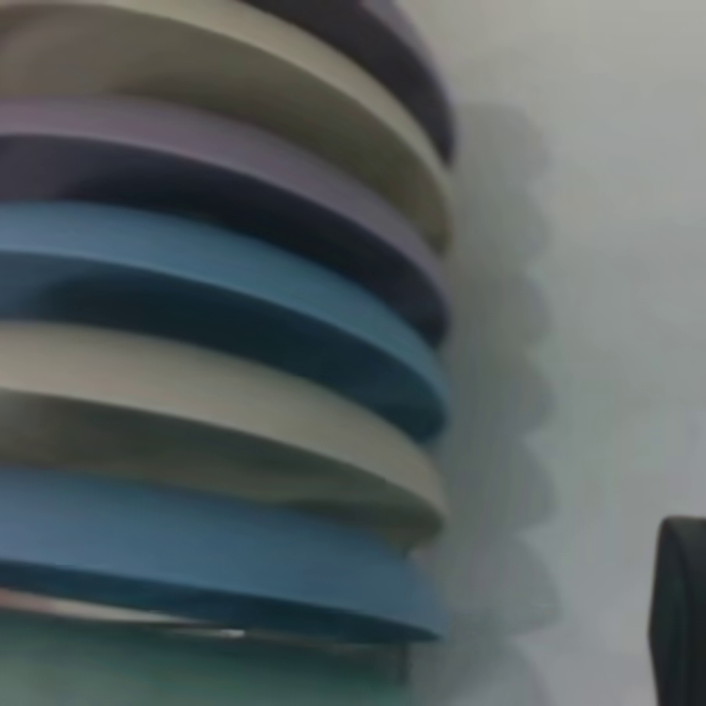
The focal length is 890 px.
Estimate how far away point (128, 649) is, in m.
0.217
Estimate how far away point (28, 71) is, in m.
0.258
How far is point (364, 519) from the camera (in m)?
0.272
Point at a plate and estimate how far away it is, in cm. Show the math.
Position in the image: (94, 400)
Opposite edges: (190, 488), (216, 354)
Apparent size = √((216 - 190)² + (488 - 354)²) = 136 px
Real size ≈ 3.6 cm
Distance = focal length · real size / apparent size = 890 · 3.6 / 136 = 23.6 cm
